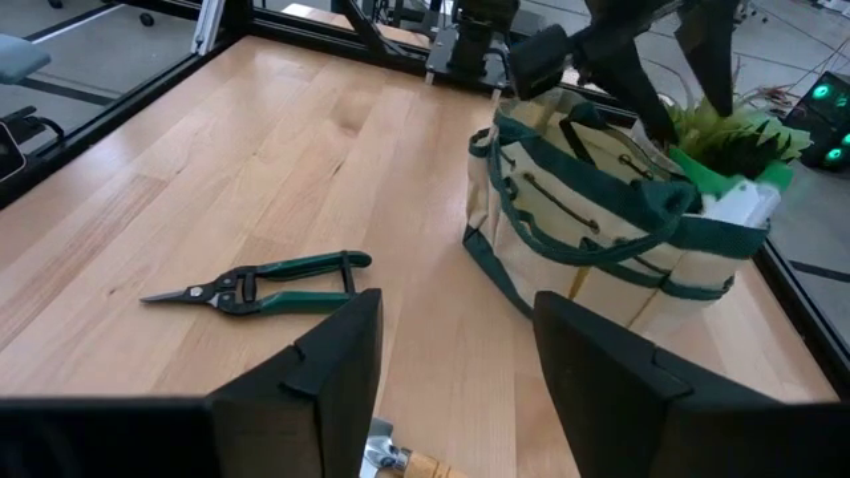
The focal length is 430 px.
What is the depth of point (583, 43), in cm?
27.2
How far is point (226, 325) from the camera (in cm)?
30.3
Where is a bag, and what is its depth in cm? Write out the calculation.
Location: (589, 230)
Edge pixels: (470, 145), (698, 309)
Size in the image = √((698 - 470)² + (309 - 145)²) = 281 px
Actual size ≈ 19.9 cm
Depth = focal length · actual size / size in the image = 430 · 19.9 / 281 = 30.5 cm
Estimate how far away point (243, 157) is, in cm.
44.4
